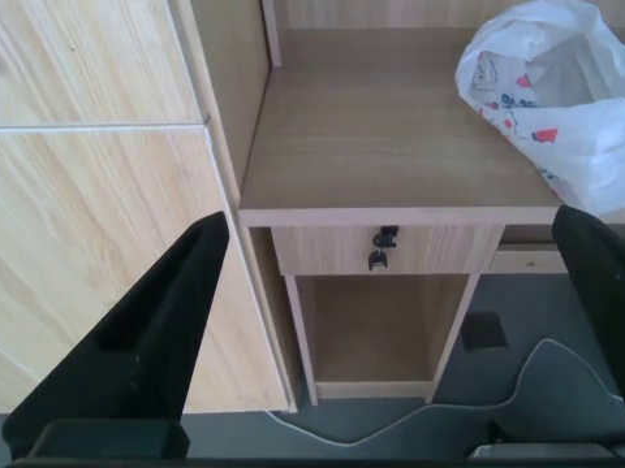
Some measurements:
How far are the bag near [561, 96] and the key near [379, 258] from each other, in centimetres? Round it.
Straight line: 36 cm.
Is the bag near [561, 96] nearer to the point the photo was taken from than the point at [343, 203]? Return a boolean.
false
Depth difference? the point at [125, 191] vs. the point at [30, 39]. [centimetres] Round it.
Estimated 11 cm.
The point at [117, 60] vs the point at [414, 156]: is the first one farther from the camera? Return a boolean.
false
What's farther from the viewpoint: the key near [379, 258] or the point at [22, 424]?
The key near [379, 258] is deeper.
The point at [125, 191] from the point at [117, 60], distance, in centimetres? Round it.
Just about 14 cm.
